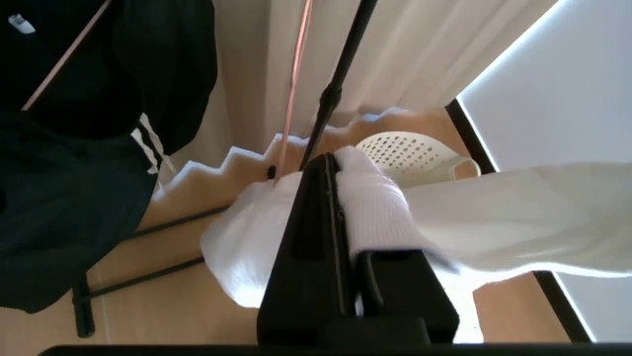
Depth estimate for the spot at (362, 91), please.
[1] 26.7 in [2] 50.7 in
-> [2] 50.7 in
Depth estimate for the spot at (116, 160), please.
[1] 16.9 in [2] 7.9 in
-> [1] 16.9 in
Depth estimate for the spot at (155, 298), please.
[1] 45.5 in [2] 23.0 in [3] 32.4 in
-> [1] 45.5 in
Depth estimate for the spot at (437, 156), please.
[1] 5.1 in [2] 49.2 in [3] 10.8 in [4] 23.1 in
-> [2] 49.2 in
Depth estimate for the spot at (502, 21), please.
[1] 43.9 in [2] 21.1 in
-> [1] 43.9 in
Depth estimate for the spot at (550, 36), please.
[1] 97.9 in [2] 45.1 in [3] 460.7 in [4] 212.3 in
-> [2] 45.1 in
